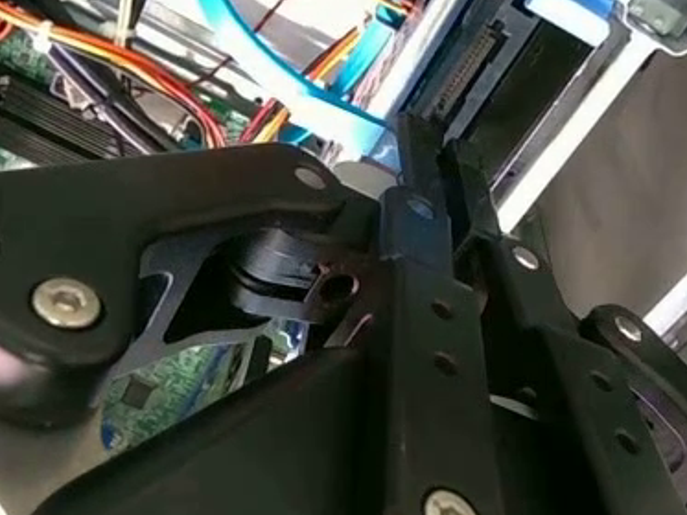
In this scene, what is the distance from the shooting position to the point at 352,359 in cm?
9.0

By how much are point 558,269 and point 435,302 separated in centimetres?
19.2

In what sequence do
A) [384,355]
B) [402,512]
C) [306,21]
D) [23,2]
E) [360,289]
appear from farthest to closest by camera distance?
1. [306,21]
2. [23,2]
3. [360,289]
4. [384,355]
5. [402,512]

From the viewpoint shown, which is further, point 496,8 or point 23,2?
point 23,2

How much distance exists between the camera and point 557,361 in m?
0.10

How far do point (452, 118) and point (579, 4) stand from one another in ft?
0.12

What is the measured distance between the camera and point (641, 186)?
0.24 metres

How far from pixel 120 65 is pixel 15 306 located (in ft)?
0.55

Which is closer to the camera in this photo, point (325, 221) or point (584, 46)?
point (325, 221)

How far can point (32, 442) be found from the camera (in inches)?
2.82

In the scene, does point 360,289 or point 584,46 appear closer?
point 360,289

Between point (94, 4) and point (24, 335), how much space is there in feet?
0.89

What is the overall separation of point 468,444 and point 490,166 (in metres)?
0.10

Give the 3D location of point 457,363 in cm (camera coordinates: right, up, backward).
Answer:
(1.4, -1.2, -8.7)

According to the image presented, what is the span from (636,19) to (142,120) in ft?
0.57

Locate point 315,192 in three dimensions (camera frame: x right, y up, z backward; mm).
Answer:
(-4, 10, -115)

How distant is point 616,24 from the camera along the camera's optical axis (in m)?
0.14

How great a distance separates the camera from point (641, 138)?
25.5cm

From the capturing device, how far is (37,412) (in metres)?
0.07

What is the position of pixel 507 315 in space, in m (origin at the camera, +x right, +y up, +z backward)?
(0.025, -0.009, -0.111)

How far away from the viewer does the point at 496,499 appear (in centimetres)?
7.1

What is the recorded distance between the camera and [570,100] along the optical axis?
0.15m

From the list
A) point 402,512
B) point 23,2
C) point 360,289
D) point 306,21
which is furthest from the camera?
point 306,21
